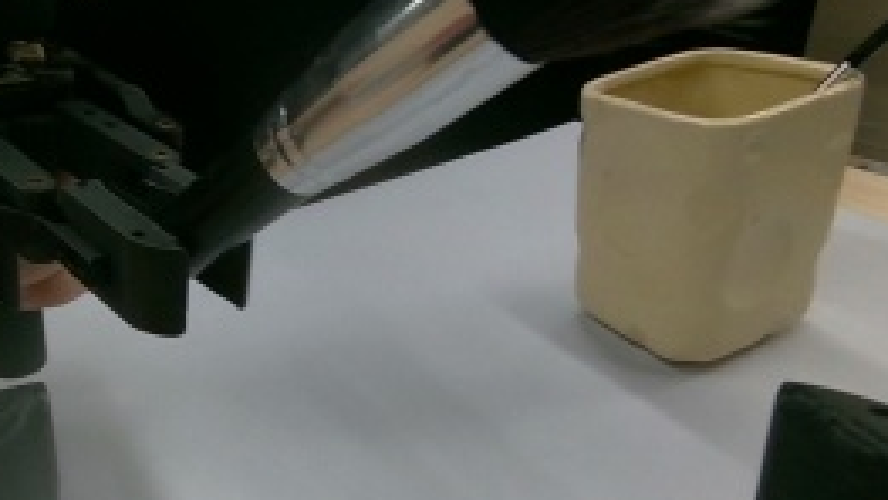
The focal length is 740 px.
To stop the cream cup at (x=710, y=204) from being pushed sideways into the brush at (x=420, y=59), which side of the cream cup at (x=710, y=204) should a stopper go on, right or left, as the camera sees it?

Left

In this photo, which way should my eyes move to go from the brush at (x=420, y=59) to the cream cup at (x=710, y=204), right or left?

Right

